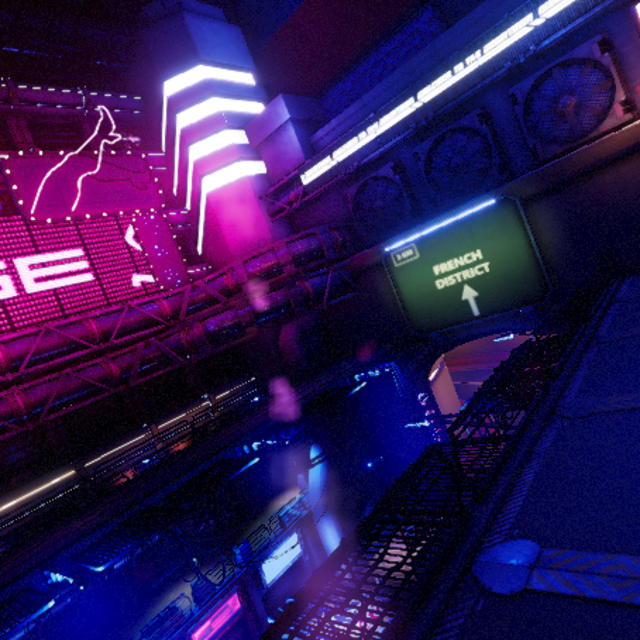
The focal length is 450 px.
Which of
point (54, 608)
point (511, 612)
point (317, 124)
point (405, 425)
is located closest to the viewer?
point (511, 612)

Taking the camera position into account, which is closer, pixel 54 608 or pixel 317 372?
pixel 54 608

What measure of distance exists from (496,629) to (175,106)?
36.1m

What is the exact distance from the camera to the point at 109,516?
1461 centimetres

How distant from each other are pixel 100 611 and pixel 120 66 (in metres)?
45.5

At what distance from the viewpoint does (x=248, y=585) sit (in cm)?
2391

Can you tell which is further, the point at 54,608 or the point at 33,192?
the point at 33,192

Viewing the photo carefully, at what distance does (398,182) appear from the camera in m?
28.7

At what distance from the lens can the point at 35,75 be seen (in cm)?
3554

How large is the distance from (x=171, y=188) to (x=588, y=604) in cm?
3624

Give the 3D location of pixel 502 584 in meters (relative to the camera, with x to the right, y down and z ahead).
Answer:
(2.13, 3.15, 5.50)

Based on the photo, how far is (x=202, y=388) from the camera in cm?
3201

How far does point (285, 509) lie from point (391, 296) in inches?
600

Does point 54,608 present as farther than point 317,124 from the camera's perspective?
No

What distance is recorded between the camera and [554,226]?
2279cm

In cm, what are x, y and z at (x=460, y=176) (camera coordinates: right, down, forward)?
(766, -792, 2673)

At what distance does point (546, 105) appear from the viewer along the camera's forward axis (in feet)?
78.7

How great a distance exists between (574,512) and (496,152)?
74.5 ft

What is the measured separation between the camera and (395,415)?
30621mm

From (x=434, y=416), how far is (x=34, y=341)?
20605 mm

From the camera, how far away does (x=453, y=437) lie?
7.12 m

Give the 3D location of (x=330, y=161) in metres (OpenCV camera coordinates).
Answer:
(0.51, -9.95, 29.29)

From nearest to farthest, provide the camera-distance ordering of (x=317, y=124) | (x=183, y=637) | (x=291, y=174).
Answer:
(x=183, y=637), (x=291, y=174), (x=317, y=124)
